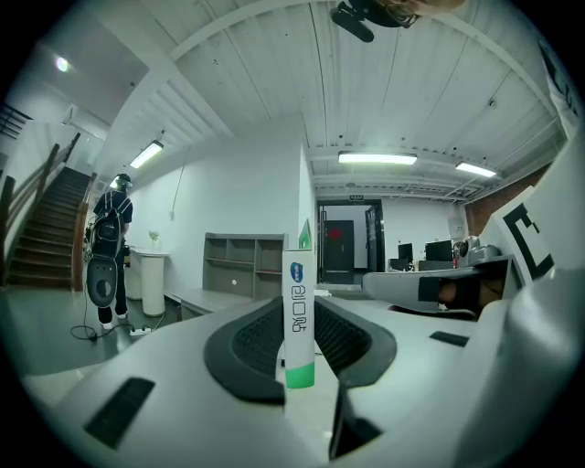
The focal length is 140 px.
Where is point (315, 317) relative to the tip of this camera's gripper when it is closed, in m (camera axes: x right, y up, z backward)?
(0.010, -0.012, 0.017)

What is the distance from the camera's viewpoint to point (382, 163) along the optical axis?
2.268m

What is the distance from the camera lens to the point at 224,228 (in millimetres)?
1387

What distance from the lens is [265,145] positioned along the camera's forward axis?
1.440 metres

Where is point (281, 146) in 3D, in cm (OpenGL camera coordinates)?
(-11.6, 93.8, -139.4)

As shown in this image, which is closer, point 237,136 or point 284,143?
point 284,143

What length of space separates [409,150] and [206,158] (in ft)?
10.602

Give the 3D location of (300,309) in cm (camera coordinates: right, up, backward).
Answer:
(0.6, -5.8, -9.3)

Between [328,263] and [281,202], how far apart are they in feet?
10.858

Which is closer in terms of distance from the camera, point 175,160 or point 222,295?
point 222,295

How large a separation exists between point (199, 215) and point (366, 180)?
10.297 feet

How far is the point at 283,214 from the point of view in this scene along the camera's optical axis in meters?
1.269

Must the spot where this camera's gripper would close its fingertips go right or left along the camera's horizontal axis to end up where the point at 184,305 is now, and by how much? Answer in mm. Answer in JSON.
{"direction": "left", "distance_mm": 934}

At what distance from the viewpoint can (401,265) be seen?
2556 millimetres

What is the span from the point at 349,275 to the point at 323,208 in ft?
7.242

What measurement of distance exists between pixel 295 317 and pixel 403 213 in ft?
15.413

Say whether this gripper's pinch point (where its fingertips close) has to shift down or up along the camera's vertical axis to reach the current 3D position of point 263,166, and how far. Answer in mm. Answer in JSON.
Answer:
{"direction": "up", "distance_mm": 746}

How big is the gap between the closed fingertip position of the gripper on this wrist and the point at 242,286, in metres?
1.326

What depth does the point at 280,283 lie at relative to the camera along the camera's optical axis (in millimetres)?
1175

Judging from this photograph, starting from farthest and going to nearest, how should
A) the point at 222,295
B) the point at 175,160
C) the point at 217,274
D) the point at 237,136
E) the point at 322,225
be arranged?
the point at 322,225 → the point at 175,160 → the point at 237,136 → the point at 217,274 → the point at 222,295

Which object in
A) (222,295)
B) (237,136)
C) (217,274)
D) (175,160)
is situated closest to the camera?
(222,295)

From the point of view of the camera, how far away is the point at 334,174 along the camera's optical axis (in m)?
2.764

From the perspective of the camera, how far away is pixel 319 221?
3.959m

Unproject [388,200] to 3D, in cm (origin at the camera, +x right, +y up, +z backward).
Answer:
(285.9, 90.0, -356.5)

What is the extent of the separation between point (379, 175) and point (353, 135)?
4.098 ft

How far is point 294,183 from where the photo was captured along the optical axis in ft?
4.240
